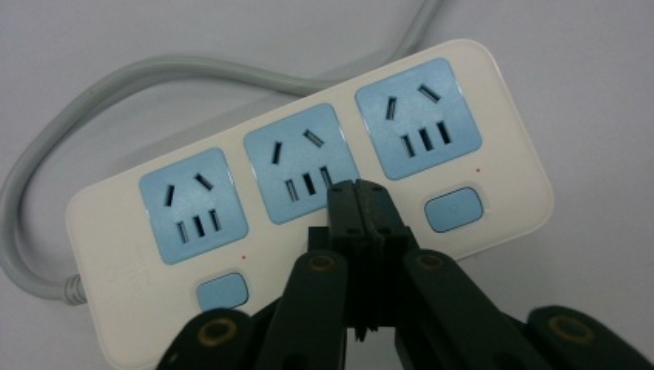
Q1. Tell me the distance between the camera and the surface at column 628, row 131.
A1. The surface at column 628, row 131 sits about 13.6 centimetres away.

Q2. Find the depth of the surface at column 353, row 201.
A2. 8.7 centimetres or so.

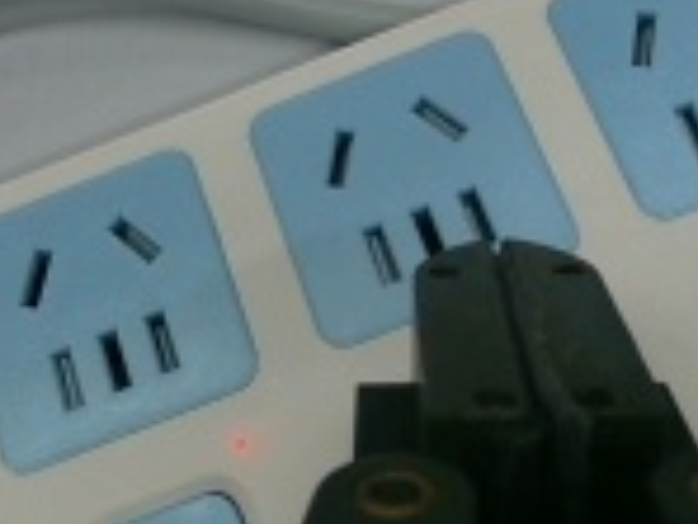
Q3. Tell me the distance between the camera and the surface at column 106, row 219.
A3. The surface at column 106, row 219 sits about 13.5 centimetres away.

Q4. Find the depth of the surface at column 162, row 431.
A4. 12.6 centimetres or so.

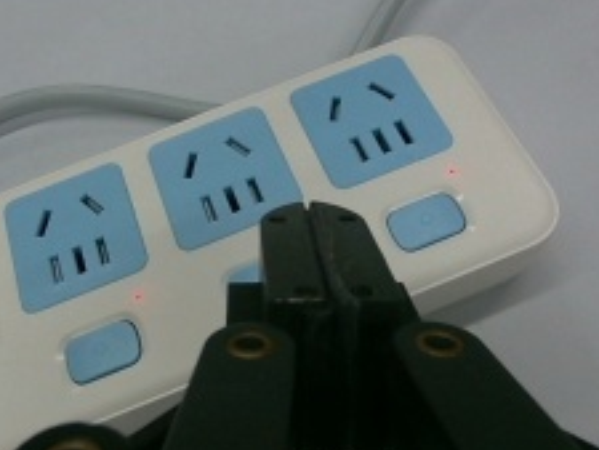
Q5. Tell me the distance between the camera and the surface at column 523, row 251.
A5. The surface at column 523, row 251 sits about 14.2 centimetres away.

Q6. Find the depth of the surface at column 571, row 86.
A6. 19.4 centimetres or so.

